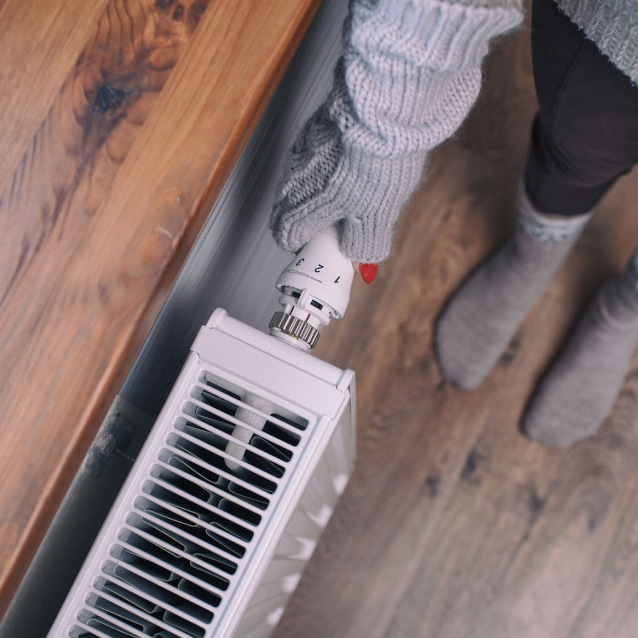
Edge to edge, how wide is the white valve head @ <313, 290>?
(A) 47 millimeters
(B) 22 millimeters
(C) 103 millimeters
A

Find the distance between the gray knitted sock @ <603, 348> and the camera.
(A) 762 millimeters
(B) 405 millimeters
A

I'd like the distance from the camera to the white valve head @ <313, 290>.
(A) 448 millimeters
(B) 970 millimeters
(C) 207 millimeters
A

